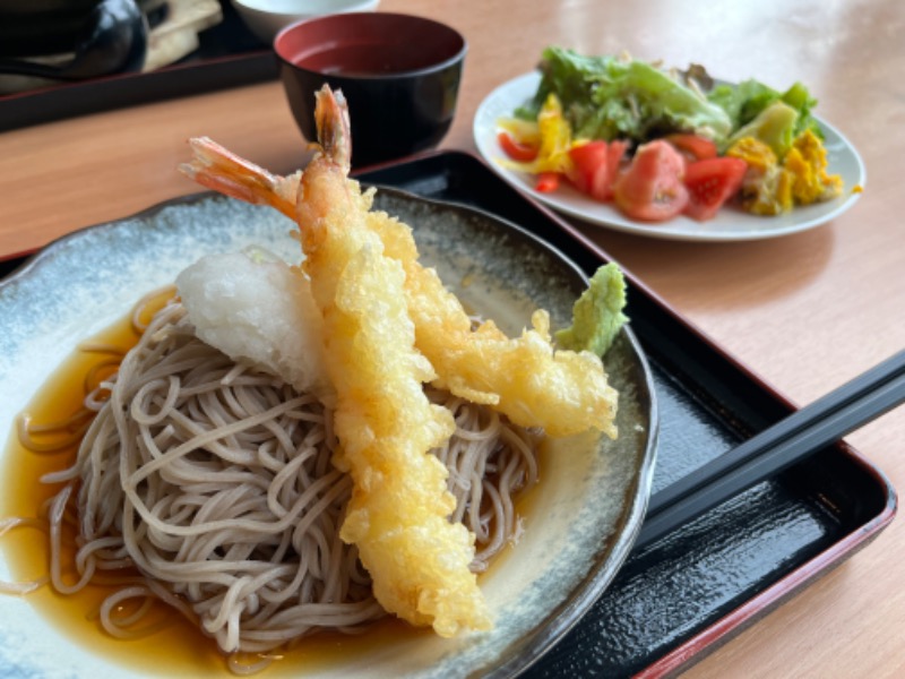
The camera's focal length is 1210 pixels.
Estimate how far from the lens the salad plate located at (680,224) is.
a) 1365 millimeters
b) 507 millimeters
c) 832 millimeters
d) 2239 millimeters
b
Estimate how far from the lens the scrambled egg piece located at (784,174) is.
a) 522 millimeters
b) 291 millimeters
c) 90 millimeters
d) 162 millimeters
a
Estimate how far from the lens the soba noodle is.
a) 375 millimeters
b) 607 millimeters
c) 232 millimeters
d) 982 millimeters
a
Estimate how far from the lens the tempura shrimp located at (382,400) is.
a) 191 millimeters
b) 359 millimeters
b
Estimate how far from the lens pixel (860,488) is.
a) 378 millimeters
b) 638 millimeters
a
